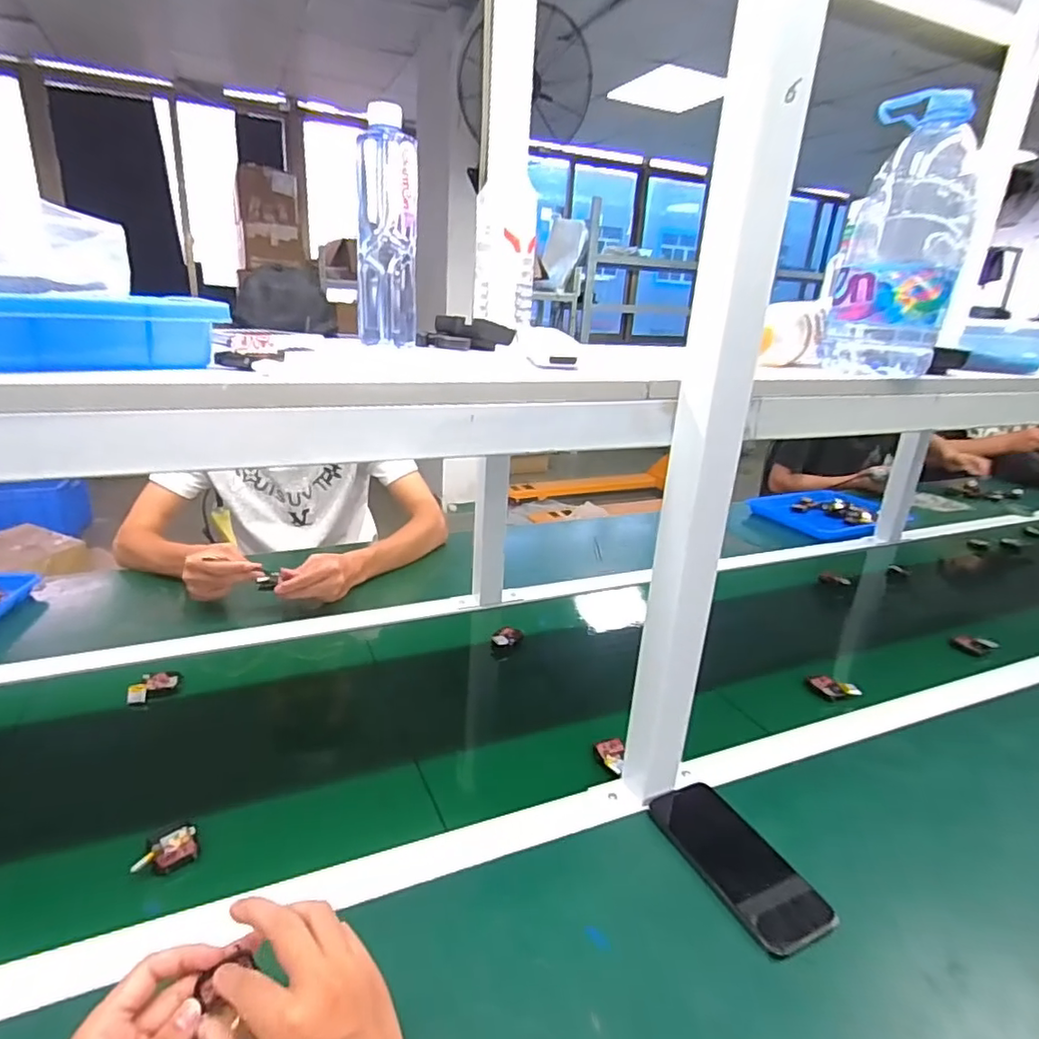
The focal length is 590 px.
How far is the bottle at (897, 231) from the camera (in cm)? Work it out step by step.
Edges: (946, 88), (871, 374)
Physical size across the view ≈ 28.5 cm
Apparent size = √((946 - 871)² + (374 - 88)²) = 296 px
Distance = focal length × physical size / apparent size = 590 × 28.5 / 296 = 56.8 cm
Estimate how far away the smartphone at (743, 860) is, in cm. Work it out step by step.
Edges: (663, 793), (813, 942)
Physical size across the view ≈ 19.5 cm
Apparent size = √((813 - 663)² + (942 - 793)²) = 211 px
Distance = focal length × physical size / apparent size = 590 × 19.5 / 211 = 54.5 cm
